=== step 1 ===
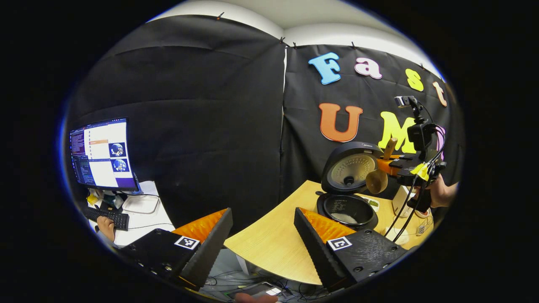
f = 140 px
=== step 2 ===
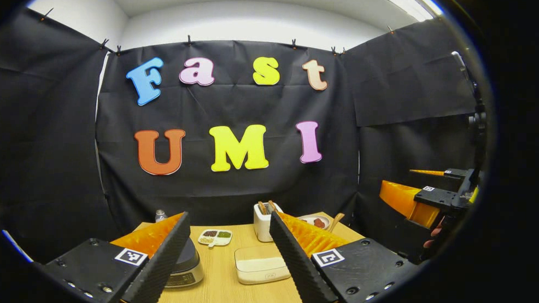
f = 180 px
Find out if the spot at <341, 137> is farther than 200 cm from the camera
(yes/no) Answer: No.
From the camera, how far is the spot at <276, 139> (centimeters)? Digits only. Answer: 113.3
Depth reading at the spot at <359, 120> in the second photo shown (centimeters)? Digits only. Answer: 130.1
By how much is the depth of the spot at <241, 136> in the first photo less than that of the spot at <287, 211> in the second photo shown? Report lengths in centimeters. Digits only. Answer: 26.3
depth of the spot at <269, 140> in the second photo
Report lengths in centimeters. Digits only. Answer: 112.1
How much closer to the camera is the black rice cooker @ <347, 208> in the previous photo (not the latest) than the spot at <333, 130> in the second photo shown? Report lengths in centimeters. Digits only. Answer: 80.3
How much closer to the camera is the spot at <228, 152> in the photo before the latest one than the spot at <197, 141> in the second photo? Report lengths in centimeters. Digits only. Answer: 15.0
